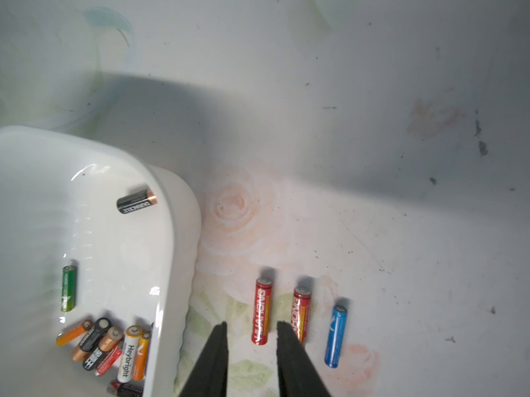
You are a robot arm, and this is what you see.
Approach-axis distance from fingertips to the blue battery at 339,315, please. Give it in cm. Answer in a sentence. The blue battery at 339,315 lies ahead of the gripper tips, along the gripper axis, by 5.2 centimetres.
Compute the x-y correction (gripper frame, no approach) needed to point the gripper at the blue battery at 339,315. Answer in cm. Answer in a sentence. To center the blue battery at 339,315 on the tool axis, the gripper moves 7.1 centimetres to the right and 5.7 centimetres down.
